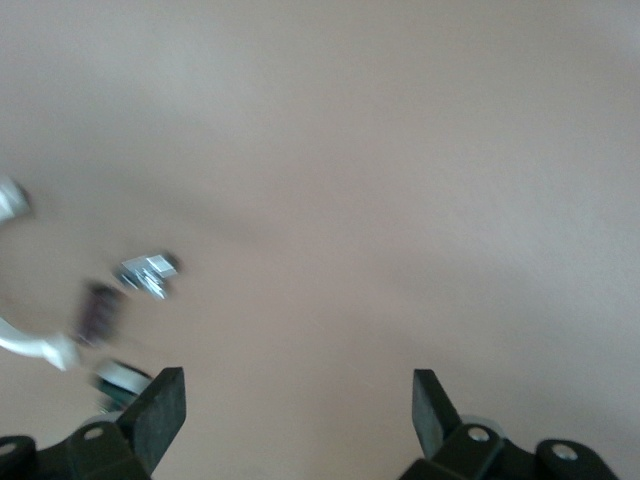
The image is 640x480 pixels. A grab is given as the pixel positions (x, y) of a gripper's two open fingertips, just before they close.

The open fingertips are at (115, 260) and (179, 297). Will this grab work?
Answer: Yes

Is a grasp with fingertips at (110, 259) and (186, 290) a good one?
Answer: Yes

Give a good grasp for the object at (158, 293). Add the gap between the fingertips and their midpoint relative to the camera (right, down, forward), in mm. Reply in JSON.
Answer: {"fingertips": [[116, 283], [188, 257]], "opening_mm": 85, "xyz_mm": [-181, 28, 408]}

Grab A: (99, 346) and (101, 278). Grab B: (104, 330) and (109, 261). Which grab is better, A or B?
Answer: A

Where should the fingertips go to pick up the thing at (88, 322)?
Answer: [[82, 306], [120, 321]]

